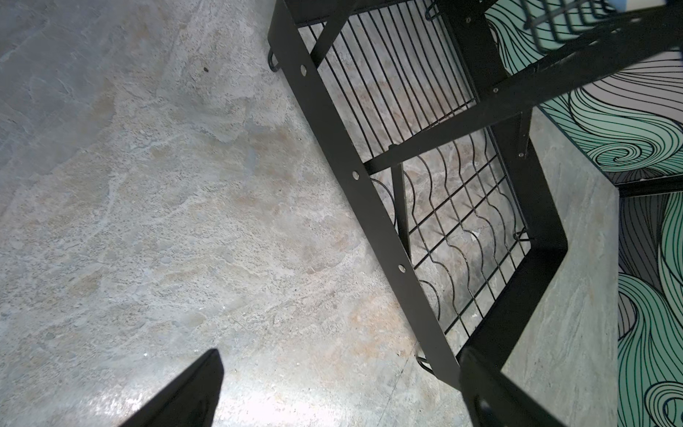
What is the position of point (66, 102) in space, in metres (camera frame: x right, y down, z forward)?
(-0.204, -0.077, 0.182)

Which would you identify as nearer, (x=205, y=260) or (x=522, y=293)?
(x=205, y=260)

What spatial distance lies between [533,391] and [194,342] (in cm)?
52.6

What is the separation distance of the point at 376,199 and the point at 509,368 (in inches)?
14.82

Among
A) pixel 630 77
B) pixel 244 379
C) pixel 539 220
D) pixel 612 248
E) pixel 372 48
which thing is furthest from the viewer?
pixel 612 248

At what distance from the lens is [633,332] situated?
0.606 m

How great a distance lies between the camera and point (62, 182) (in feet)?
0.582

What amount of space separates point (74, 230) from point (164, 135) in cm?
9.1

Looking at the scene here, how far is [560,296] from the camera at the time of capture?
480mm

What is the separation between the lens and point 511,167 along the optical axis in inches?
14.52

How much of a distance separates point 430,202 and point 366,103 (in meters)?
0.142

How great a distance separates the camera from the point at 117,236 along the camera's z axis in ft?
0.617

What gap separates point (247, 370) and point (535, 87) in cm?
27.2

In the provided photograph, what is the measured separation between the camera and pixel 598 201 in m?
0.607

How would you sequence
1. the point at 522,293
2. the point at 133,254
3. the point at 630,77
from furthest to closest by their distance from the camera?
the point at 630,77 → the point at 522,293 → the point at 133,254

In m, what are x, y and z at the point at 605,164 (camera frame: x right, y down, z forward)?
(0.694, -0.122, 0.650)

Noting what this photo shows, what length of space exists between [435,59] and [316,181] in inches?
10.16

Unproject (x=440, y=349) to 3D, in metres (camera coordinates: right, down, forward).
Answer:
(0.102, 0.132, 0.254)

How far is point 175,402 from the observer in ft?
0.216

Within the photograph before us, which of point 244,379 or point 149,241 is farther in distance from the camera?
point 244,379

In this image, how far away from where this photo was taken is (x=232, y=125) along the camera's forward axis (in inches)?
9.18

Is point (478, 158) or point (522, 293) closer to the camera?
point (522, 293)

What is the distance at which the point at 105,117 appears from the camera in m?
0.192
